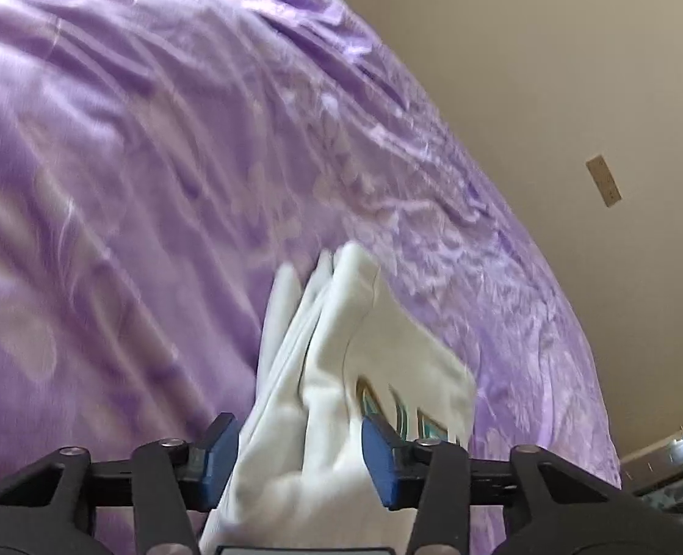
(1) I need to know: is the beige wall @ (577, 60) nearer the camera than the spot at (419, 124) is? Yes or no?
Solution: No
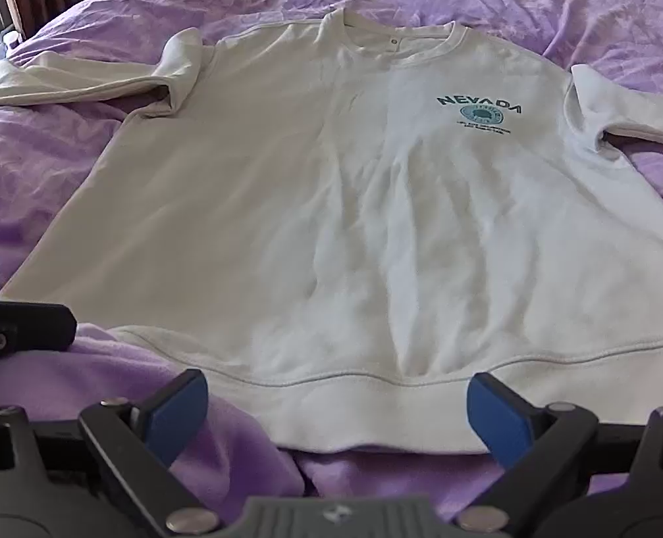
(2) I need to know: is the spot at (650, 399) nearer the camera than the spot at (587, 20) is? Yes or no?
Solution: Yes
